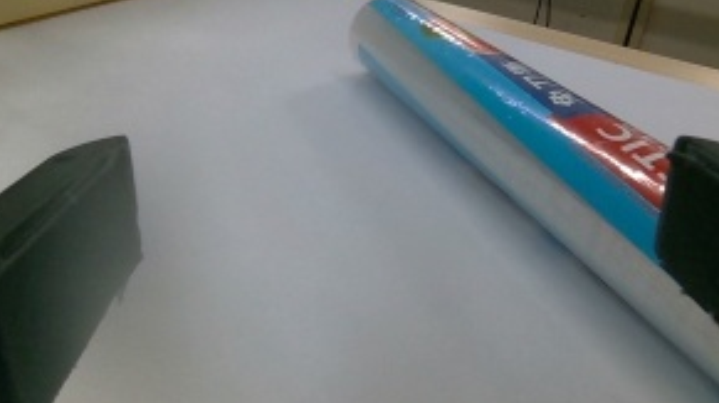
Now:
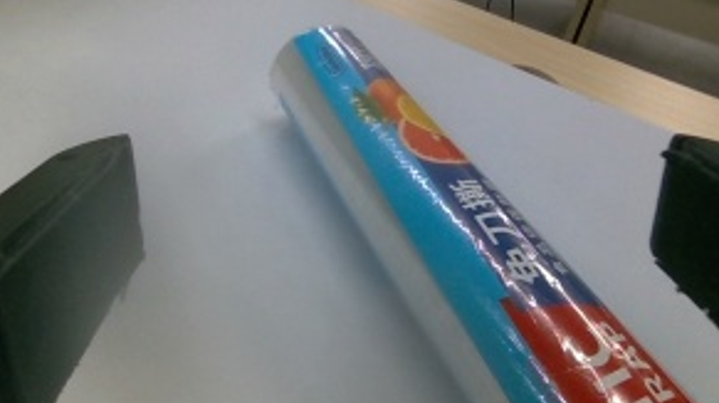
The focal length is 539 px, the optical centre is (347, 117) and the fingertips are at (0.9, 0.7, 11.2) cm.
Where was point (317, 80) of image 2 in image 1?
[389, 21]
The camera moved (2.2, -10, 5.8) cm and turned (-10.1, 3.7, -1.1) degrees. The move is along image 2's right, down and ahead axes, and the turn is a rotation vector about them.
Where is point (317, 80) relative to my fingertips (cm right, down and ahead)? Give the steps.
In image 1: (389, 21)
Lens distortion: small
With the camera's turn undone = (389, 21) rotated by (10.1, -3.7, 1.1) degrees = (358, -80)
Disparity in y = -80 - 80 = -160 px
Pixels from centre = -80 - 117 = -197 px
Depth = (focal length * move down - pixels from centre * move ahead) / disparity = (539 * (-10) - (-197) * 5.8) / (-160) = (-5390 - (-1142.6)) / (-160) = -4247.4 / (-160) = 26.5 cm
Right of the camera = (x - centre x) * depth / focal length = (317 - 347) * 26.5 / 539 = -1.5 cm
Down from the camera = (y - centre y) * depth / focal length = (80 - 117) * 26.5 / 539 = -1.8 cm
Offset = (right, down, depth) - fingertips = (-1.5, -1.8, 26.5) - (0.9, 0.7, 11.2) = (-2.4, -2.5, 15.3) cm
Between the fingers? no
